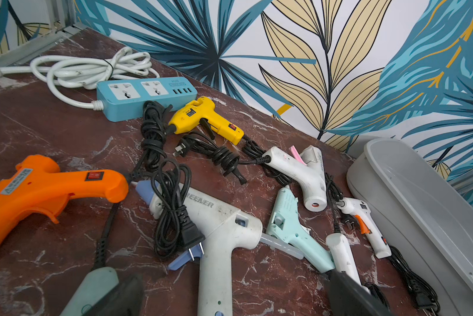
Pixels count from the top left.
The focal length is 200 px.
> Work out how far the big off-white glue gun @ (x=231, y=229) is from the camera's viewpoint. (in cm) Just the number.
23.9
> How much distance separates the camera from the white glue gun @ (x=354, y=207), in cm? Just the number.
38.8
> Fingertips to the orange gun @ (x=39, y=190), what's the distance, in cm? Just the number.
20.5
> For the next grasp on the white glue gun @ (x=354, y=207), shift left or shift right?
right
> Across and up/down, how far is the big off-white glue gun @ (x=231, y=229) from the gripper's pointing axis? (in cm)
left 0.5 / down 8.1
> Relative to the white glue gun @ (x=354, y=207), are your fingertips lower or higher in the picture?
lower
